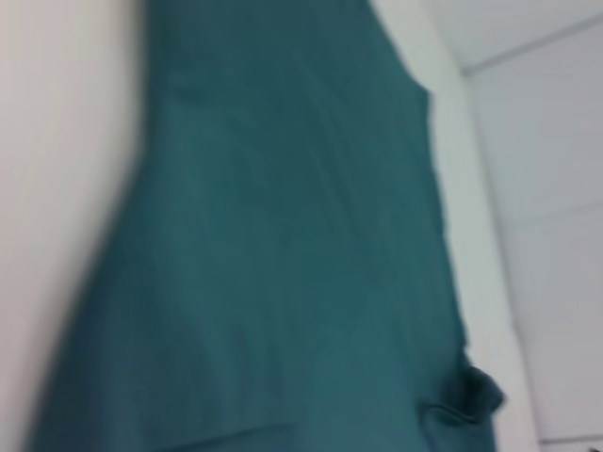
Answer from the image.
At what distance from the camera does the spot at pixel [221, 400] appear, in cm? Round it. 27 centimeters
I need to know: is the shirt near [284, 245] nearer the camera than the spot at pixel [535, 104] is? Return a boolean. true
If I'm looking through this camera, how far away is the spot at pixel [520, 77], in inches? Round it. 47 inches
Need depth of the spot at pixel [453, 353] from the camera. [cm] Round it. 61 centimeters
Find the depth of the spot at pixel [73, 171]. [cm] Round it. 23 centimeters
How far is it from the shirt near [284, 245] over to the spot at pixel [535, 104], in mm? 971 millimeters
